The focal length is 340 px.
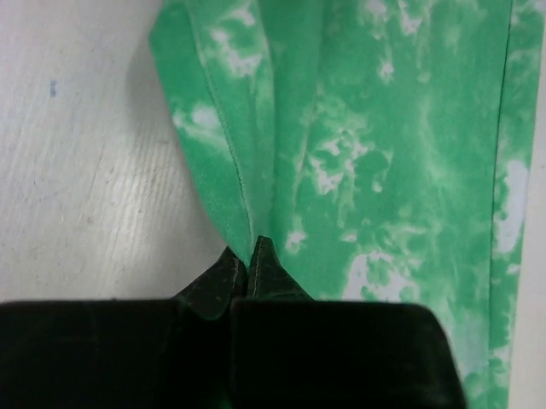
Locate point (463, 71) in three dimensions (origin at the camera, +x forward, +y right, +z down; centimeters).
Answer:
(21.2, 12.6, -8.7)

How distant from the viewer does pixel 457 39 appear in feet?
0.69

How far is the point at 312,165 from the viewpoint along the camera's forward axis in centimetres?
18.2

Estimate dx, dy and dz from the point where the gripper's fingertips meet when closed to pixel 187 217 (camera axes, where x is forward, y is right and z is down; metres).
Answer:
(0.015, -0.033, -0.012)

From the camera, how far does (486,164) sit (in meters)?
0.21

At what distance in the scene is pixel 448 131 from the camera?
20.7cm

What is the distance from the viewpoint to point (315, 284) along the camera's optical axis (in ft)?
0.58

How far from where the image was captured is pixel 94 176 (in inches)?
6.09

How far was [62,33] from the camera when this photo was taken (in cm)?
15.4

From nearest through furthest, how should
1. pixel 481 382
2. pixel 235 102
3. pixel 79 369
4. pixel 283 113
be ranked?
pixel 79 369, pixel 235 102, pixel 283 113, pixel 481 382

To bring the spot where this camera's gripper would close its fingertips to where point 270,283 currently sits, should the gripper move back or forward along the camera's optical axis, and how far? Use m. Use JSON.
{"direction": "back", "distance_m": 0.057}

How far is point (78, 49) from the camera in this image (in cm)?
15.6

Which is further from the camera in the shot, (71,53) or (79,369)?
(71,53)

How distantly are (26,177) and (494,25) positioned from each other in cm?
28.6

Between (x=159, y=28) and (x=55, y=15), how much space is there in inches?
1.88

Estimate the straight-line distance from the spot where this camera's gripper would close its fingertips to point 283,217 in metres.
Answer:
0.03

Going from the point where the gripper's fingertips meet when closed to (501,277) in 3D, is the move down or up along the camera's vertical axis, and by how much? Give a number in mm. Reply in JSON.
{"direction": "down", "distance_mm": 27}

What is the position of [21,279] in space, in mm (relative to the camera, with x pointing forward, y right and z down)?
(145, -107, 32)

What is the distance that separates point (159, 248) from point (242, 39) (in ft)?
0.34

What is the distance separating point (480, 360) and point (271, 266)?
17.7 centimetres

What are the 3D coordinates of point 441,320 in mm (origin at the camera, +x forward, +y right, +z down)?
(198, 104, 67)

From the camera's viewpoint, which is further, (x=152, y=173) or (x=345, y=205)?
(x=345, y=205)

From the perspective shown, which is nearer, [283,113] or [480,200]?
[283,113]

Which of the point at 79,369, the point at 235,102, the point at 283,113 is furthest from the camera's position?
the point at 283,113

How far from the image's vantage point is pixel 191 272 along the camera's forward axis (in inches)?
6.42

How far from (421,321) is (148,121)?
15.7cm

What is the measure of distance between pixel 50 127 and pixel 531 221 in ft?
0.95
